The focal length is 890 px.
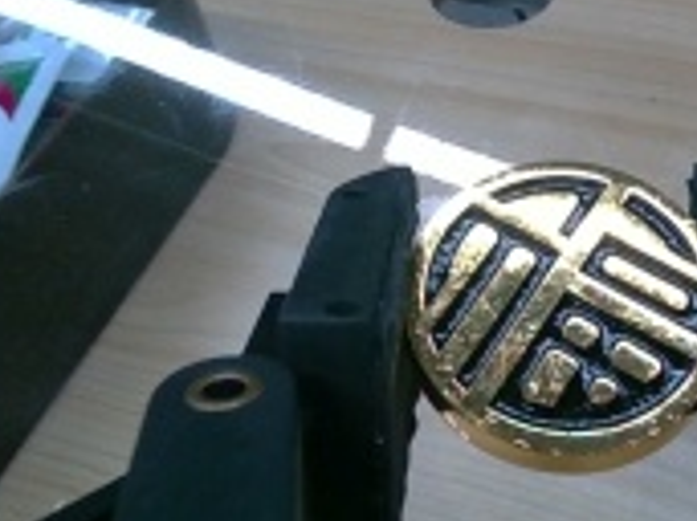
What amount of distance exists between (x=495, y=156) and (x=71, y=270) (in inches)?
5.22

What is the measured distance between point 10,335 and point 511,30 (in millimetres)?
197

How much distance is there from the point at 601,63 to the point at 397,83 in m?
0.074

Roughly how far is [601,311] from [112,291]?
0.211 m

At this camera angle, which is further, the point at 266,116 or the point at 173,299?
the point at 266,116

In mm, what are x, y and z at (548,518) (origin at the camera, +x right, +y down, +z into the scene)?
(49, 63, 219)

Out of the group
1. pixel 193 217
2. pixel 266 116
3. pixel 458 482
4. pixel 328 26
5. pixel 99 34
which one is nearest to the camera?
pixel 458 482

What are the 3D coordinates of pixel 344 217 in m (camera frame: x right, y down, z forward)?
(0.000, -0.004, 0.091)

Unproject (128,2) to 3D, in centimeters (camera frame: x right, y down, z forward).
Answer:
(-6.9, -8.3, 28.6)

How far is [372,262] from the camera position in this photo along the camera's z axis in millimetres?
82

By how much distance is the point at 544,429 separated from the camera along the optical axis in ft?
0.272

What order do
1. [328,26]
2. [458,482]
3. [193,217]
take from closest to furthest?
[458,482]
[193,217]
[328,26]

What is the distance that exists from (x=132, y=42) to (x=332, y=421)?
218mm

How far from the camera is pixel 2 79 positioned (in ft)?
0.911

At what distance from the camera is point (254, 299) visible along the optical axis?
0.273 m

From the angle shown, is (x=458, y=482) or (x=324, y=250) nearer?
(x=324, y=250)

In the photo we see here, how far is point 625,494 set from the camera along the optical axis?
0.715 feet

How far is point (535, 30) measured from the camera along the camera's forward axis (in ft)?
1.054

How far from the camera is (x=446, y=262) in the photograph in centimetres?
9.1

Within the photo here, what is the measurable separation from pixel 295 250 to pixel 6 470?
9.8 centimetres

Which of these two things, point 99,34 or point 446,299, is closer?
point 446,299

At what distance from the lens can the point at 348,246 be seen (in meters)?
0.085

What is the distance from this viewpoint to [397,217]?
90 mm
